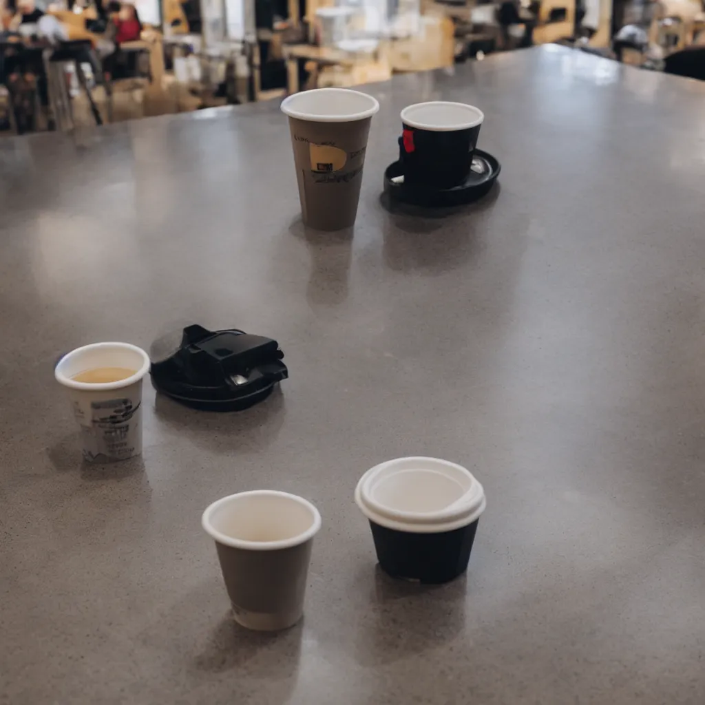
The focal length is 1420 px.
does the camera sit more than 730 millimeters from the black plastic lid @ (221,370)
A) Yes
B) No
A
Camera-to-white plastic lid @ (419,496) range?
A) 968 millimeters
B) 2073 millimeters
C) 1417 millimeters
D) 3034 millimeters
A
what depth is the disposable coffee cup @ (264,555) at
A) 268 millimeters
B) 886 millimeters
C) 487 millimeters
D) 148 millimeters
B
